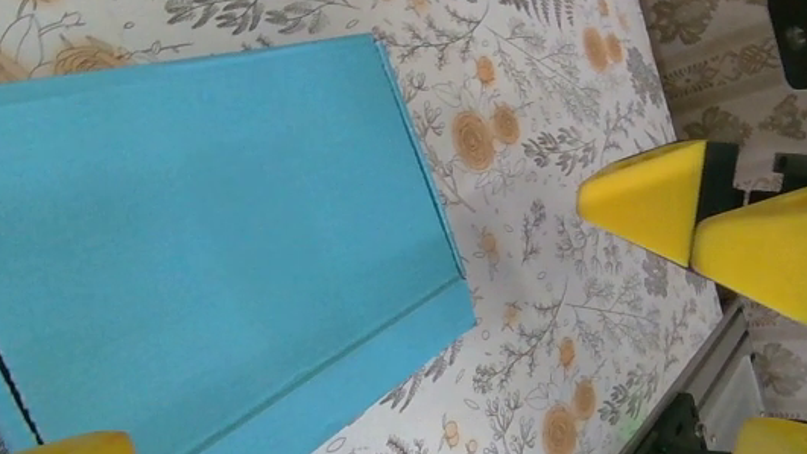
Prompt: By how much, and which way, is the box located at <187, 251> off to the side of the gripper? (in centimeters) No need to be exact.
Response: 8 cm to the left

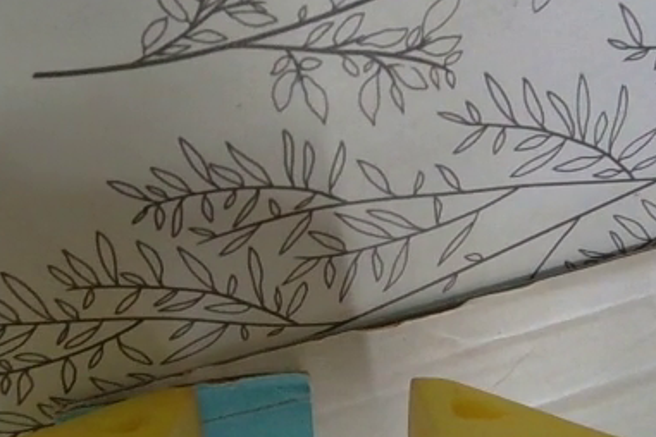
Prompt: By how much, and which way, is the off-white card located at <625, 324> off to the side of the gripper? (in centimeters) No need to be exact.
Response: 6 cm to the right

